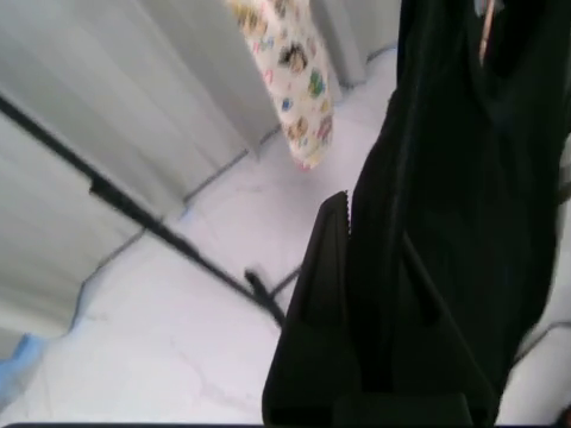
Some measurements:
Between pixel (x=230, y=372) and pixel (x=102, y=339), the one lying at greater depth is pixel (x=102, y=339).
The depth of pixel (x=277, y=199) is 4.9 feet.
Pixel (x=303, y=227) lies at a distance from pixel (x=54, y=25) of about 3.0 feet.
In this image, the depth of pixel (x=303, y=227) is roughly 4.5 feet.
Pixel (x=102, y=339) and pixel (x=94, y=290) are 0.7 feet apart.
Of pixel (x=100, y=251) and pixel (x=54, y=25), the one with the larger depth is pixel (x=100, y=251).
Measured point to point, pixel (x=100, y=251) and pixel (x=230, y=372) are 2.4 feet apart.
